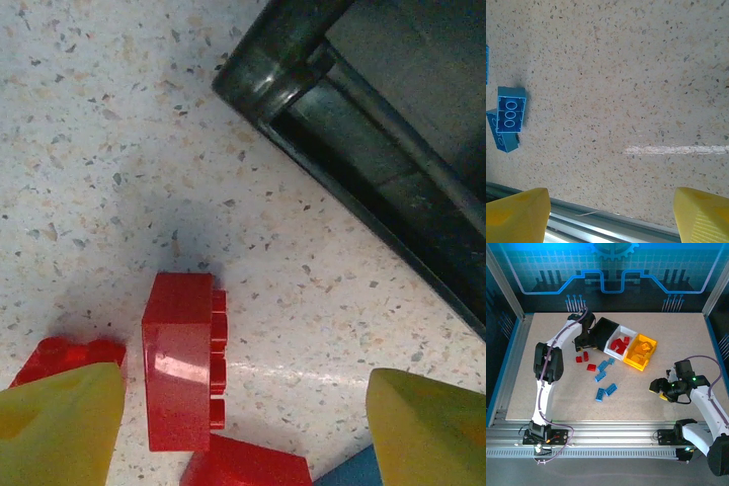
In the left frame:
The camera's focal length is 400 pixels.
[INFO] which nearer the spot at pixel column 376, row 287 vs the small red plastic brick at column 180, row 359: The small red plastic brick at column 180, row 359.
[INFO] distance from camera to the speckled bench at column 47, row 152: 0.118 metres.
[INFO] the spot at pixel column 208, row 270 camera range: 0.136 metres.
[INFO] the black rectangular plastic bin at column 421, row 152-the spot at pixel column 169, row 174 closer to camera: The black rectangular plastic bin at column 421, row 152.
[INFO] depth at the spot at pixel column 215, row 142: 0.121 metres.
[INFO] depth reading for the spot at pixel column 353, row 94: 0.076 metres.
[INFO] the spot at pixel column 410, row 424 depth estimate: 0.071 metres.
